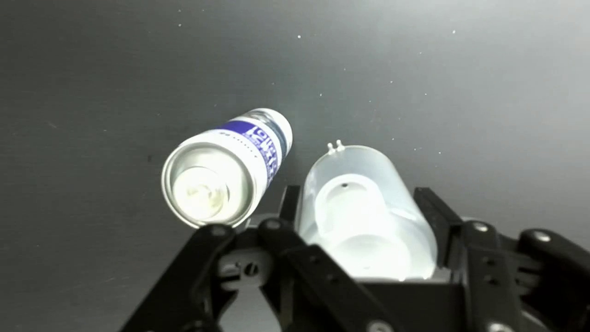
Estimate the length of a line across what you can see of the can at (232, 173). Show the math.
Actual size ≈ 5.9 cm
Edges: (212, 129), (251, 214)
Size in the image = √((251 − 212)² + (214 − 129)²) = 94 px
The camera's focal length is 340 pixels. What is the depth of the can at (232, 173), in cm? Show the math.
Depth = focal length × actual size / size in the image = 340 × 5.9 / 94 = 21.3 cm
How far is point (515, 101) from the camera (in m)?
0.33
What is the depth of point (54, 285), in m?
0.45
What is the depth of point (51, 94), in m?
0.38
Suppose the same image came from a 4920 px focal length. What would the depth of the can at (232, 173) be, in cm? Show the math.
Depth = focal length × actual size / size in the image = 4920 × 5.9 / 94 = 308.8 cm
